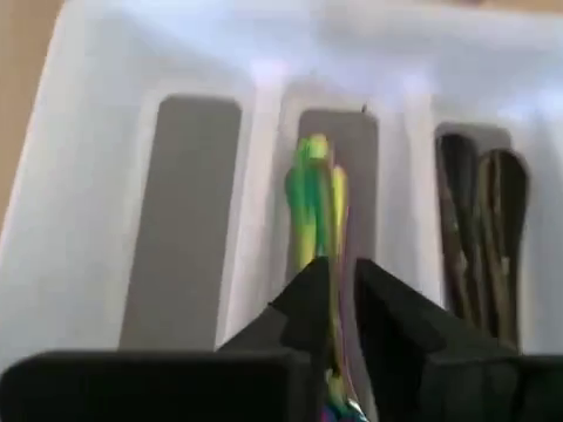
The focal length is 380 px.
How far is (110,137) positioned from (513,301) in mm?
169

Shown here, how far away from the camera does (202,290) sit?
15.3cm

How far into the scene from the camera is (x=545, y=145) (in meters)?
0.154

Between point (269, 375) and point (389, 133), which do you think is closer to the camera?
point (269, 375)

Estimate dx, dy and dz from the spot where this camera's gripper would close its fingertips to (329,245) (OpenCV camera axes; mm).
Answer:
(0, -4, 39)

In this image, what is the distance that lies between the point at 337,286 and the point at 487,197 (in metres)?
0.073

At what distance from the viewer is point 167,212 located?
0.160 meters

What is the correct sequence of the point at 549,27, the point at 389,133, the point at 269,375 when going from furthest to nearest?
the point at 389,133 > the point at 549,27 > the point at 269,375

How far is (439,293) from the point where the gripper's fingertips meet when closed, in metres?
0.045

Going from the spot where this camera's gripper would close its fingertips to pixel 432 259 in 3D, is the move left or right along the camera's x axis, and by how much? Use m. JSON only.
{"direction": "right", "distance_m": 0.036}

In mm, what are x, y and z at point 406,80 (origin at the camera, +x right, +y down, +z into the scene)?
(51, -53, 152)

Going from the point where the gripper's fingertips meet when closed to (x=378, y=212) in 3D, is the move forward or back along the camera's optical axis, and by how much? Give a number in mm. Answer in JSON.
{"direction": "forward", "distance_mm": 49}

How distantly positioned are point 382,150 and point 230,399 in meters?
0.143

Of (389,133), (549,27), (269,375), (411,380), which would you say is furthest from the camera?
(389,133)

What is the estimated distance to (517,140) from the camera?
0.160 m

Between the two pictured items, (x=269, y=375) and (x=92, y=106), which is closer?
(x=269, y=375)

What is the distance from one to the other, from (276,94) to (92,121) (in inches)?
2.78

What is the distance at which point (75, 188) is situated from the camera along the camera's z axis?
0.136m

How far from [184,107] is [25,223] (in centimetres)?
8.0

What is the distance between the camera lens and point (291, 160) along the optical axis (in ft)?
0.524

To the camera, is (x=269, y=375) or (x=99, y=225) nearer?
(x=269, y=375)

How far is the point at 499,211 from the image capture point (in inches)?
5.93

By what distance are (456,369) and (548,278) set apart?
0.121 meters

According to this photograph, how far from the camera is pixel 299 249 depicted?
0.148 m

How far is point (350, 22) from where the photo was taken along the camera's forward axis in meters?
0.131

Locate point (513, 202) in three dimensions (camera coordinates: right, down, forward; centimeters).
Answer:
(9.6, -0.4, 15.1)

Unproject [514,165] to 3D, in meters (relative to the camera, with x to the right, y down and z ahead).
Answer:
(0.099, -0.019, 0.154)
